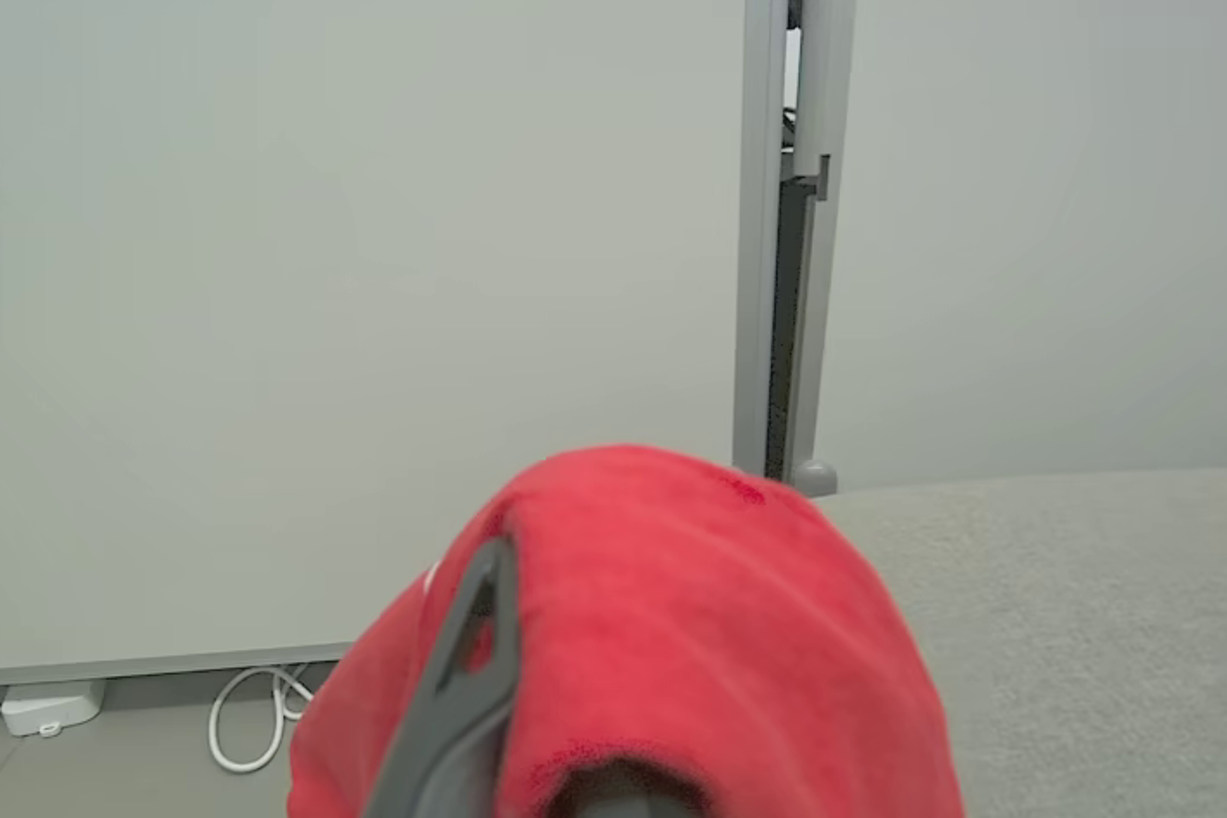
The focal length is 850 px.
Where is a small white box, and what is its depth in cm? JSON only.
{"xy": [42, 708], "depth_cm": 89.2}
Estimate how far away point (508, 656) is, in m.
0.078
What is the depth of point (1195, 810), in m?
0.257
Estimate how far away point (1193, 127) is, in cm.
62.1
